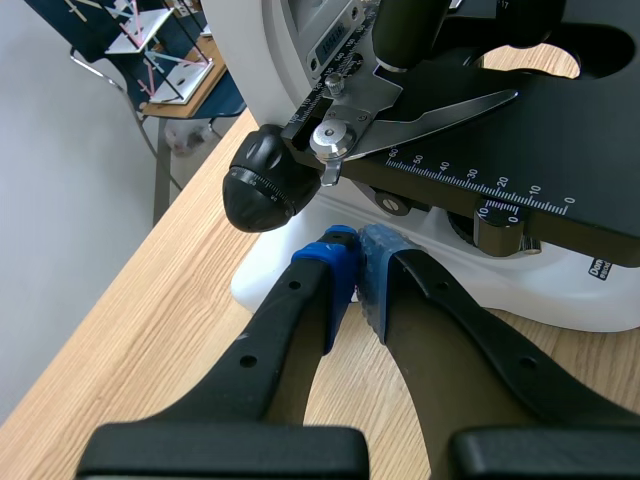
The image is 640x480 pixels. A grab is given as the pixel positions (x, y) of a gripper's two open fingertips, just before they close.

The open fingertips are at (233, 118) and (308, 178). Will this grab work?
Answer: No

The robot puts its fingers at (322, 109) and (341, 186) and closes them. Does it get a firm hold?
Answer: No

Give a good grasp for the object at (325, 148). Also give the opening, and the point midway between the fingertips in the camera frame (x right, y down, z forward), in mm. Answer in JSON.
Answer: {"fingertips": [[307, 129], [358, 162]], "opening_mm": 30, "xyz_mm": [3, -40, 153]}

